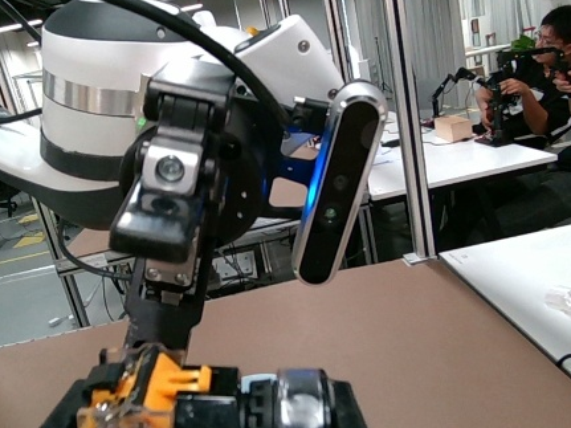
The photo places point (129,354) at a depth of 5.6 inches.
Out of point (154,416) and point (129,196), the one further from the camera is point (129,196).
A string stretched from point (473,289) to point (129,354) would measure 40.8 inches.
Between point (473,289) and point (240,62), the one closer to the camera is point (240,62).
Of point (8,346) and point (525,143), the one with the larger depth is point (525,143).
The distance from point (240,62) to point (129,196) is 3.0 inches.
